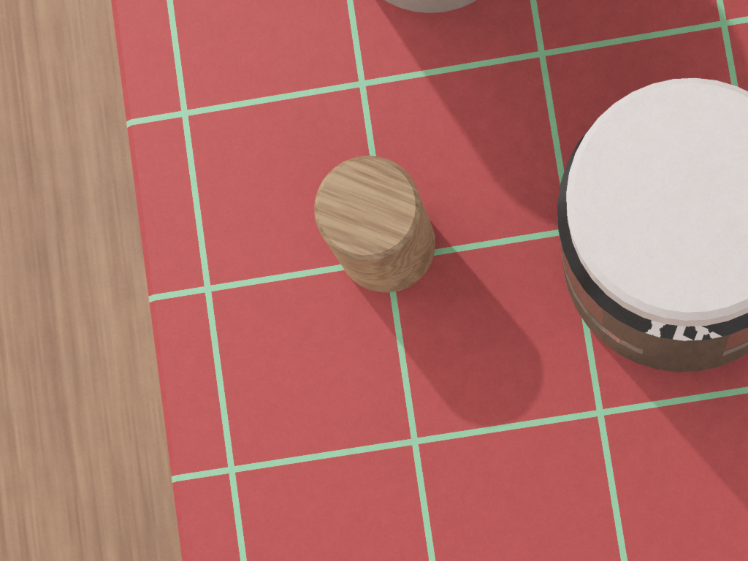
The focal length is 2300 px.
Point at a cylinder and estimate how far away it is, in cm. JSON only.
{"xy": [375, 223], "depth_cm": 68.7}
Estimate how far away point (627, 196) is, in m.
0.65
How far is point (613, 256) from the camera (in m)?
0.64
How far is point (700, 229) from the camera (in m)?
0.64
